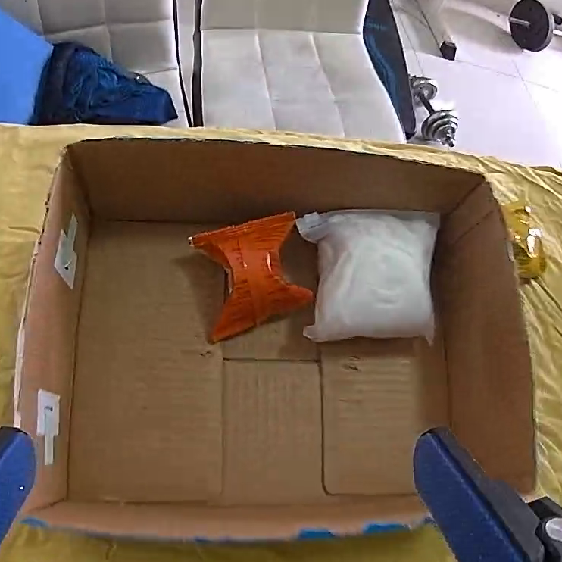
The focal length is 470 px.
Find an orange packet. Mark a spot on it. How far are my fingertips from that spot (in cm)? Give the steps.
Where the fingertips would meet: at (220, 416), depth ≈ 13.1 cm
Orange packet: at (254, 277), depth ≈ 33.9 cm
Ahead = object depth - fingertip depth = 33.9 - 13.1 = 20.8 cm
Right of the fingertips ≈ 2.4 cm
Down from the fingertips ≈ -4.8 cm
Total distance = √(ahead² + right² + down²) = √(20.8² + 2.4² + (-4.8)²) = 21.5 cm
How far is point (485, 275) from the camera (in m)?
0.329
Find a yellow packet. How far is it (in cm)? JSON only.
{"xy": [526, 239], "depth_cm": 39.5}
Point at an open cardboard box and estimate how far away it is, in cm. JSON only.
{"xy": [492, 311], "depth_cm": 31.9}
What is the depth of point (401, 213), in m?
0.370
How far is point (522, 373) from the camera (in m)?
0.277
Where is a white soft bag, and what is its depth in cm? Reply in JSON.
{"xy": [375, 277], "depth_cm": 33.5}
